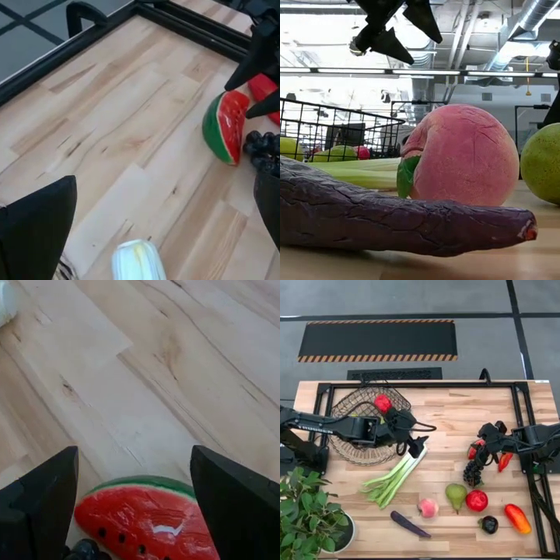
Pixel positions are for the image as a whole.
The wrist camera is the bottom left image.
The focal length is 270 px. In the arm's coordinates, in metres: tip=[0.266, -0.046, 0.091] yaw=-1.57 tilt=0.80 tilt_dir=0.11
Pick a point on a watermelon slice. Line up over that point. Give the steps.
Watermelon slice: at (149, 518)
Where the gripper would land: (140, 485)
Offset right in the image ≈ 0.005 m
Offset up in the image ≈ -0.019 m
Image right, in the arm's axes = (cos(yaw), sin(yaw)) = (cos(-1.57), sin(-1.57)) = (0.001, -1.000)
Image up, in the arm's axes = (-sin(yaw), cos(yaw)) = (1.000, 0.001)
Move = offset right * image right + offset up * image up = 0.005 * (0.001, -1.000) + (-0.019) * (1.000, 0.001) = (-0.019, -0.005) m
Goal = tip + move = (0.266, -0.046) + (-0.019, -0.005) = (0.247, -0.051) m
Length of the move = sqrt((-0.019)^2 + (-0.005)^2) = 0.01965 m
Lined up already (within 0.02 m)? 0.01965 < 0.02, so yes
